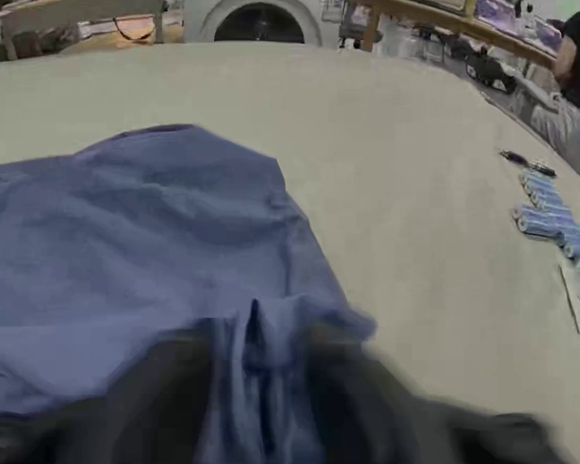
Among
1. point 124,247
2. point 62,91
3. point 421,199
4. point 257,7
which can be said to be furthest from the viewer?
point 257,7

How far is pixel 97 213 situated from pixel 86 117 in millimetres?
243

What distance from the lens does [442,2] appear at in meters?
0.848

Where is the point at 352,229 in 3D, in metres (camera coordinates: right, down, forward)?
(0.052, -0.001, 0.248)

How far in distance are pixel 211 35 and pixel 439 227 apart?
1071 millimetres

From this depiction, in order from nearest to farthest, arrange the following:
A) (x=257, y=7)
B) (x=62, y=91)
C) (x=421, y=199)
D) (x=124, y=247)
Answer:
(x=124, y=247) < (x=421, y=199) < (x=62, y=91) < (x=257, y=7)

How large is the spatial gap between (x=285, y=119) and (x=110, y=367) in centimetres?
33.9

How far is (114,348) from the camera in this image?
120mm

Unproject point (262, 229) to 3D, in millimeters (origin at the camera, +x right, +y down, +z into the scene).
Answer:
(-19, -2, 209)

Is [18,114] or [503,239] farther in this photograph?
[18,114]

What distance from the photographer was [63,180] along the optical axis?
198 mm

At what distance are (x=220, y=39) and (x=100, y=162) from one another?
3.304ft

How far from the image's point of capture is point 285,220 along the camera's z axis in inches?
8.44

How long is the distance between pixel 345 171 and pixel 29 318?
0.991 feet

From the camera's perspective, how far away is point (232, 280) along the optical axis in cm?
18.2

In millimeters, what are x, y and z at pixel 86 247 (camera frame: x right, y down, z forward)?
(-141, 15, 179)

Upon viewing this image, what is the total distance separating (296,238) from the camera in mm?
209

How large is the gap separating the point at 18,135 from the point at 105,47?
1.160 m

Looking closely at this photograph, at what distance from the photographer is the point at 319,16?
89.7 centimetres

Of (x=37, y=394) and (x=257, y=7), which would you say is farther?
(x=257, y=7)

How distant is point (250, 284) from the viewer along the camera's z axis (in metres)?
0.179

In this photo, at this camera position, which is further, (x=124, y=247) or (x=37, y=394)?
(x=124, y=247)

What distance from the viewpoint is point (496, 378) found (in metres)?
0.166
